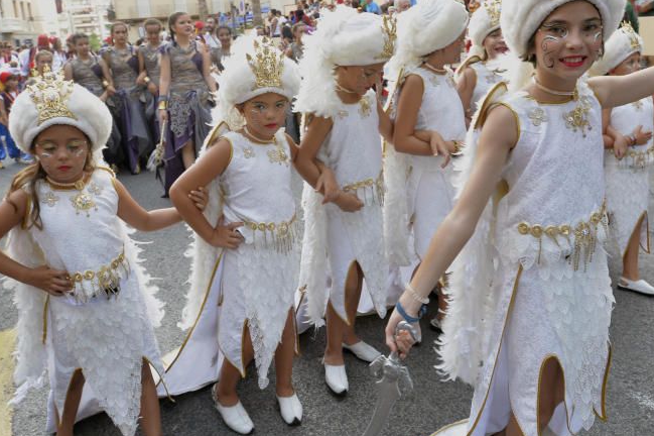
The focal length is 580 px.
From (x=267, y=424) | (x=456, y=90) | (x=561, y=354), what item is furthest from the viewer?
(x=456, y=90)

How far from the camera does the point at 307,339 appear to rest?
3.81 meters

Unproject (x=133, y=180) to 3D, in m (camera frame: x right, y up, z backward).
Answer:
(-2.78, 0.55, -8.44)

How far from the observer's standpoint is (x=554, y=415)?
2.32m

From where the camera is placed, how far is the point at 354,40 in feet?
9.27

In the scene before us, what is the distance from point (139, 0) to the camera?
53372 millimetres

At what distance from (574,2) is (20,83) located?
1301 cm

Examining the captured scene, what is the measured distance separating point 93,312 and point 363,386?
4.95 feet

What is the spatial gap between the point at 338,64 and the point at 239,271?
1.16 metres

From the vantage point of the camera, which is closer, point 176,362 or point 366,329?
point 176,362

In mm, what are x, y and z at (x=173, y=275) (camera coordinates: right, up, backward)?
(-1303, -485, -4984)

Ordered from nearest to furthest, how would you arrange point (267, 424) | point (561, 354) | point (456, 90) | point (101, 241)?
point (561, 354)
point (101, 241)
point (267, 424)
point (456, 90)

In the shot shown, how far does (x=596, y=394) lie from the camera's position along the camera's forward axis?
216cm

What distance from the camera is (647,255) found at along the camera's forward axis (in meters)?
4.73

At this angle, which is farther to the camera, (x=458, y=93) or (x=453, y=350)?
(x=458, y=93)

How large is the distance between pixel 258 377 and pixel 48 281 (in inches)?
50.8

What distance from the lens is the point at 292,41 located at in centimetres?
1409

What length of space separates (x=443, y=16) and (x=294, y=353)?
2121 millimetres

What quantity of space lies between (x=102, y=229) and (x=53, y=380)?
0.75m

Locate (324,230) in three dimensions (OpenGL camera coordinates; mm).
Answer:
(-9, -71, -3269)

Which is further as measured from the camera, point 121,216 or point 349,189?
point 349,189

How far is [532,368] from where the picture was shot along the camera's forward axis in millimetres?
2038

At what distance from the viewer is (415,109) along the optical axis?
3356 millimetres
